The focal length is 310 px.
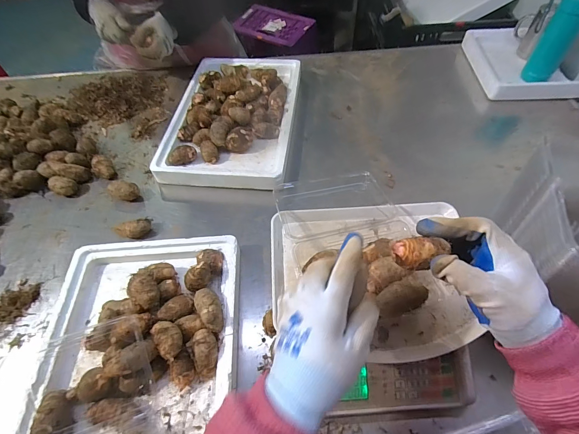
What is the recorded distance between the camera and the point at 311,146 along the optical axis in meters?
0.789

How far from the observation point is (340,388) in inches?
10.11

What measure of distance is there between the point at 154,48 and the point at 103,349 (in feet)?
2.324

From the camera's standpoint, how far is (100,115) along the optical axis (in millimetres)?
889

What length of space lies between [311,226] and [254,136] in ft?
1.213

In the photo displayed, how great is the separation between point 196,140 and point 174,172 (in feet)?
0.397

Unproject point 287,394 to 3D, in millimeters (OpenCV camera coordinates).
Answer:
(-2, 144, 252)

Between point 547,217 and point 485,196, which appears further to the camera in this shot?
point 485,196

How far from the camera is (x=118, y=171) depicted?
75.9cm

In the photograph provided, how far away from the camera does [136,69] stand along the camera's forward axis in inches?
40.65

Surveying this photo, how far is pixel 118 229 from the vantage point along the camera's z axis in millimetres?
622

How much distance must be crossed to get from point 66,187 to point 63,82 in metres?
0.572

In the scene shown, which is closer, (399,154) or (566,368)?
(566,368)

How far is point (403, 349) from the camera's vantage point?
39.2 cm

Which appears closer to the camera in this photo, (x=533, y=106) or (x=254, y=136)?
(x=254, y=136)

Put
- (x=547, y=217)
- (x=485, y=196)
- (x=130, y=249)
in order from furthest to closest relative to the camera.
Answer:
(x=485, y=196) → (x=130, y=249) → (x=547, y=217)

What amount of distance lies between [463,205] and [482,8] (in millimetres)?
1078

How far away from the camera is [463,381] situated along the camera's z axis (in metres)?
0.427

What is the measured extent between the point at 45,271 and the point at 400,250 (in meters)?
0.675

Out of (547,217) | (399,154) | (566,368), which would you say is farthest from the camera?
(399,154)

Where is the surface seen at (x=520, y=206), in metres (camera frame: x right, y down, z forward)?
(0.376, -0.017, 0.505)

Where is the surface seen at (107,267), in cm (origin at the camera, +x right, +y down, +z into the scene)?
(-34.6, 9.6, 59.2)

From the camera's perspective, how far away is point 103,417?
1.415ft
